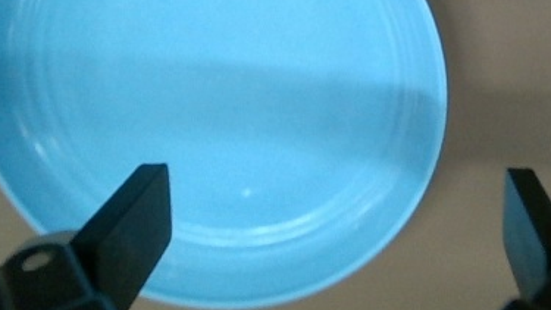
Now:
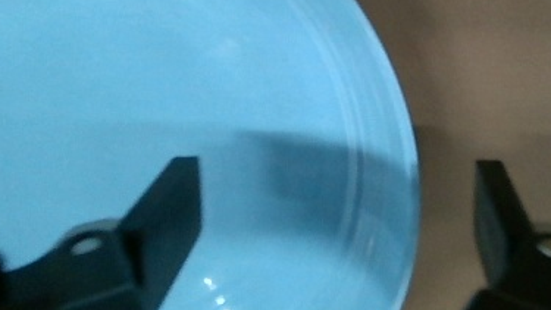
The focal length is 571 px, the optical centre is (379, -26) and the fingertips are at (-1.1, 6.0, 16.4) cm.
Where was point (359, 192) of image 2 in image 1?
[399, 111]
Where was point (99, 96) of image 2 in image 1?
[209, 39]
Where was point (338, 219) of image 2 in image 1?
[382, 135]
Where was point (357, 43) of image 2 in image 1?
out of view
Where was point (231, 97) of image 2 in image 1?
[308, 40]
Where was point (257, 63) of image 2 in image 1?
[329, 14]
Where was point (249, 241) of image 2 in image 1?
[309, 154]
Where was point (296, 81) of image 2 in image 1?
[357, 27]
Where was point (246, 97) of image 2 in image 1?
[320, 39]
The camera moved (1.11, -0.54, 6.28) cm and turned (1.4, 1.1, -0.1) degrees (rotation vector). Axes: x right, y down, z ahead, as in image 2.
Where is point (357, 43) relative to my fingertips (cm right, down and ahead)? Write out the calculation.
Same point in image 1: out of view, so can't triangulate
Depth ≈ 15.5 cm
Right of the camera = (x − centre x) × depth / focal length = (357 − 379) × 15.5 / 571 = -0.6 cm
Down from the camera = (y − centre y) × depth / focal length = (43 − (-26)) × 15.5 / 571 = 1.9 cm
From the fingertips = (right, down, depth) − fingertips = (-0.6, 1.9, 15.5) − (-1.1, 6.0, 16.4) = (0.5, -4.1, -0.9) cm
Between the fingers? no
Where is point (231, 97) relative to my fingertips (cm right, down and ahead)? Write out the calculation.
Same point in image 1: (308, 40)
Lens distortion: small
Corrected for the turn = (308, 40) rotated by (-1.4, -1.1, 0.1) degrees = (296, 54)
Disparity in x = 296 − 231 = 65 px
Pixels from centre = 296 − 379 = -83 px
Depth = (focal length × move right − pixels from centre × move ahead) / disparity = (571 × 1.11 − (-83) × 6.28) / 65 = (633.81 − (-521.24)) / 65 = 1155.05 / 65 = 17.8 cm
Right of the camera = (x − centre x) × depth / focal length = (231 − 379) × 17.8 / 571 = -4.6 cm
Down from the camera = (y − centre y) × depth / focal length = (97 − (-26)) × 17.8 / 571 = 3.8 cm
From the fingertips = (right, down, depth) − fingertips = (-4.6, 3.8, 17.8) − (-1.1, 6.0, 16.4) = (-3.5, -2.2, 1.4) cm
Between the fingers? no
